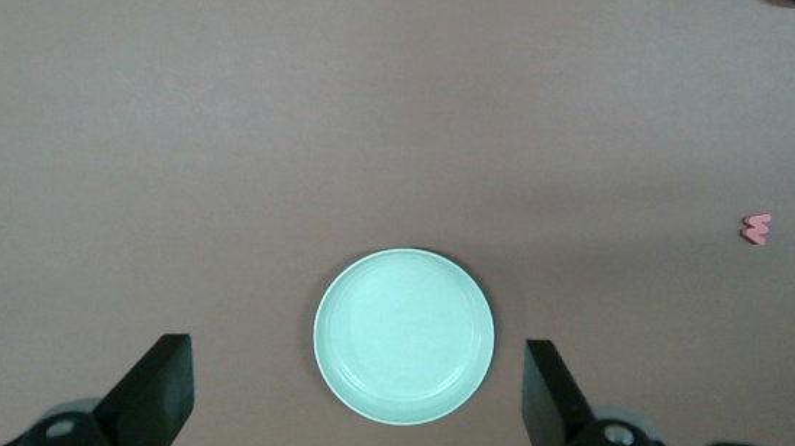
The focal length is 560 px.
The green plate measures 198 mm across.
